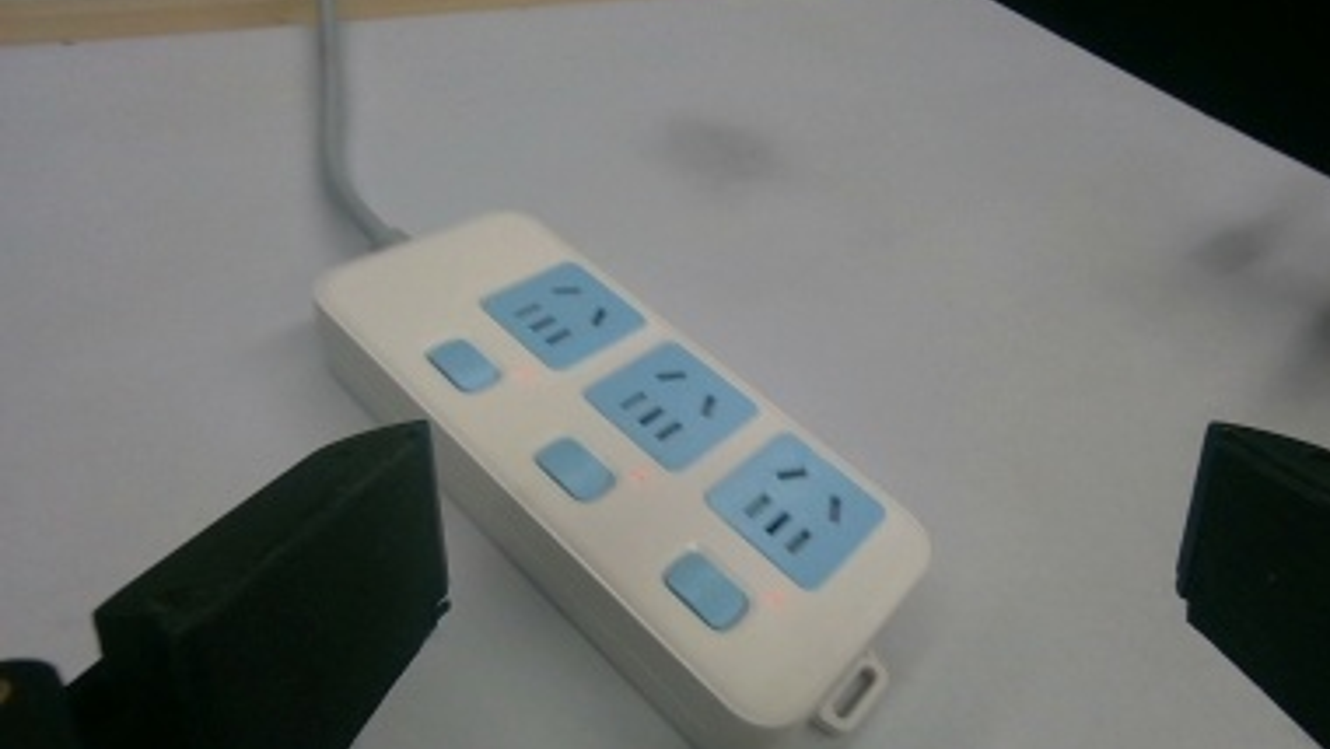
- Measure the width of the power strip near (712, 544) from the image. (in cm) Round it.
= 7
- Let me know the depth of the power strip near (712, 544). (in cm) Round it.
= 17
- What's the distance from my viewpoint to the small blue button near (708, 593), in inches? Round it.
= 6
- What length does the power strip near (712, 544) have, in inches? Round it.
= 7
